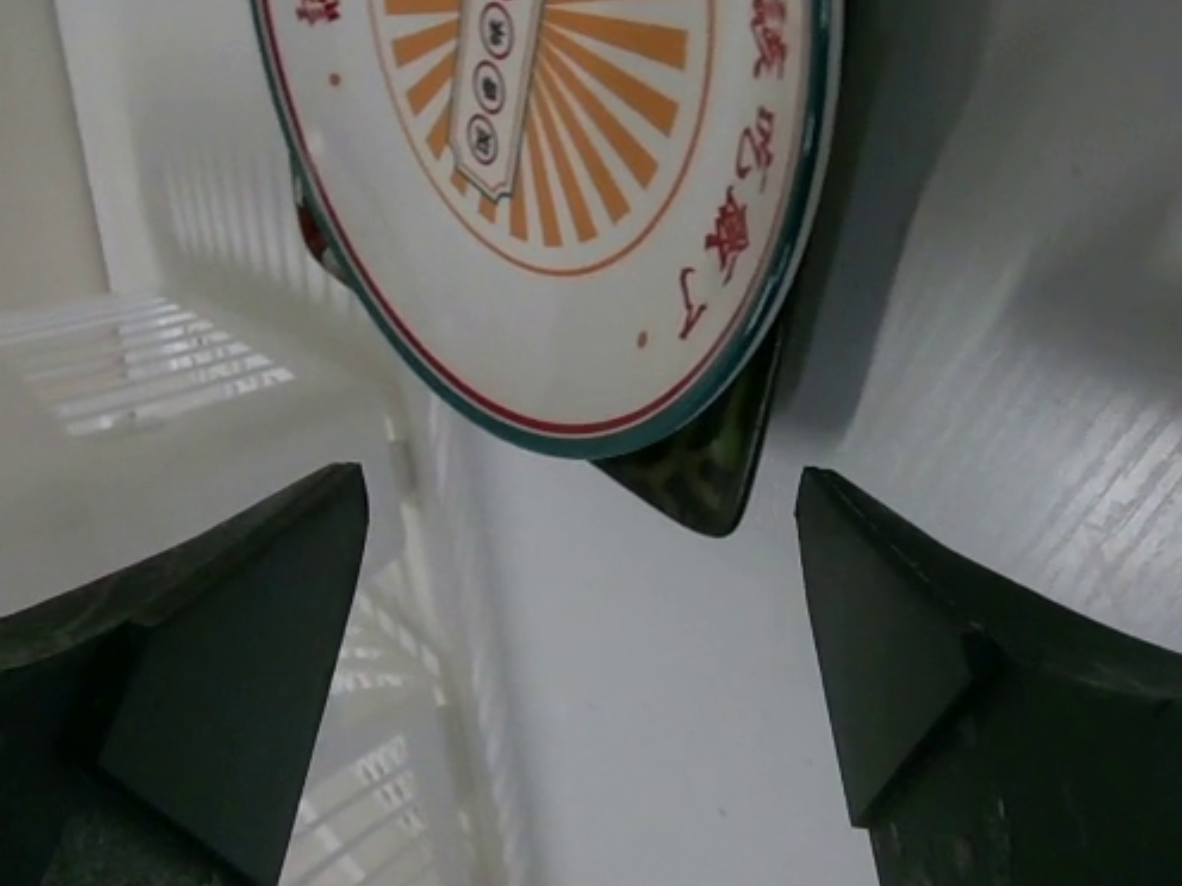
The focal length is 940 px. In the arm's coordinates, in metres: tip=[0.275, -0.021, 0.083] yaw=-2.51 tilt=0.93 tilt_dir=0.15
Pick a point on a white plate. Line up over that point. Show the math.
White plate: at (549, 20)
Where the gripper would land: (765, 401)
Gap right in the image ≈ -0.074 m
Gap up in the image ≈ 0.059 m
Image right, in the arm's axes = (cos(yaw), sin(yaw)) = (cos(-2.51), sin(-2.51)) = (-0.807, -0.590)
Image up, in the arm's axes = (-sin(yaw), cos(yaw)) = (0.590, -0.807)
Move = gap right · image right + gap up · image up = -0.074 · (-0.807, -0.590) + 0.059 · (0.590, -0.807) = (0.095, -0.004) m
Target = tip + move = (0.275, -0.021) + (0.095, -0.004) = (0.370, -0.025) m
Distance to move = √(0.095² + (-0.004)²) = 0.095 m
Already lined up (within 0.02 m)? 0.095 ≥ 0.02, so no
